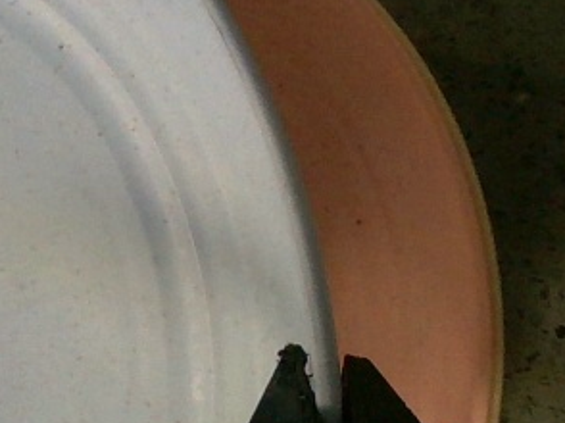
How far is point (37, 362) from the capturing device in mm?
134

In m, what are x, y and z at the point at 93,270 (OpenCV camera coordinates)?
(-0.033, 0.010, 0.130)

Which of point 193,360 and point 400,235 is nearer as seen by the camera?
point 193,360

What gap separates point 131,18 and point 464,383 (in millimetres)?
91

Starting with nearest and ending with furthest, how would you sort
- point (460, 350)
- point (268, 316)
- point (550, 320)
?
point (268, 316), point (460, 350), point (550, 320)

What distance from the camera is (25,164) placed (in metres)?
0.134

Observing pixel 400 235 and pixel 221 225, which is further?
pixel 400 235

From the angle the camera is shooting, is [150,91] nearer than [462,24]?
Yes

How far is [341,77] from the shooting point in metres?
0.161

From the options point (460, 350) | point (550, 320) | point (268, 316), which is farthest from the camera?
point (550, 320)

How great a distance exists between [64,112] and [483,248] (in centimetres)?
8.2

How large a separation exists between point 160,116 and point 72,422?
0.182 feet

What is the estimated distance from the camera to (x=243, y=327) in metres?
0.117

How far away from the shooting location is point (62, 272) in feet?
0.432

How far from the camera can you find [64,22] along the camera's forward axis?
0.427ft

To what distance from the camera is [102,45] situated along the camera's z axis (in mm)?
127

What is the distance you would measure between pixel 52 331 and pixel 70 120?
0.122ft

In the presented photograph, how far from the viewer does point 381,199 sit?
160mm

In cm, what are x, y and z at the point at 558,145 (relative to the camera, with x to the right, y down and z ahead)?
(6.0, -1.5, 17.1)

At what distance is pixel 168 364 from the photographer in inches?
4.95

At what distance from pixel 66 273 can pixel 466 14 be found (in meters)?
0.110

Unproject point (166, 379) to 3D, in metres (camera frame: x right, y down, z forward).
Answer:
(-0.019, 0.028, 0.126)
